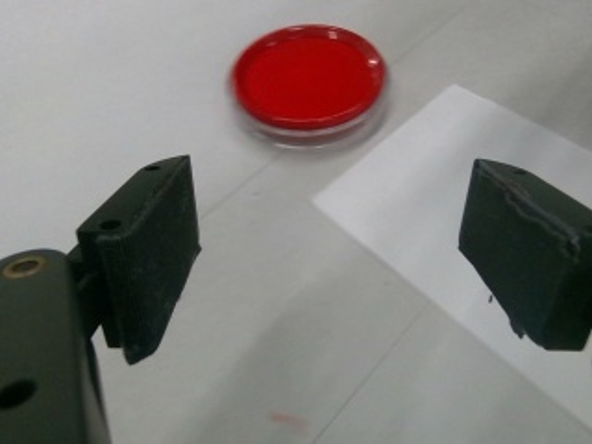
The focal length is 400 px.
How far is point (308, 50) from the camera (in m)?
0.206
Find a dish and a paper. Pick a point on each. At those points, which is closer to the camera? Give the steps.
Dish: at (309, 78), depth ≈ 19.5 cm
Paper: at (426, 191), depth ≈ 17.0 cm
Compare the depths: 17.0 < 19.5
Closer: paper
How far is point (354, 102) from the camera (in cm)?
18.4
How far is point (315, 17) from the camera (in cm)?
24.4
